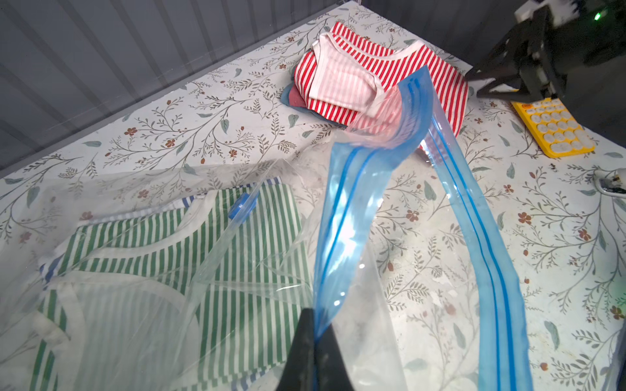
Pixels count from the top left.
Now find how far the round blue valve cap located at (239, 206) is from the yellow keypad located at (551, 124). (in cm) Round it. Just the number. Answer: 54
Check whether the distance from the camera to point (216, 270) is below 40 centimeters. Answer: yes
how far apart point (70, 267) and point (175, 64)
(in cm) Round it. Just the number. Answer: 37
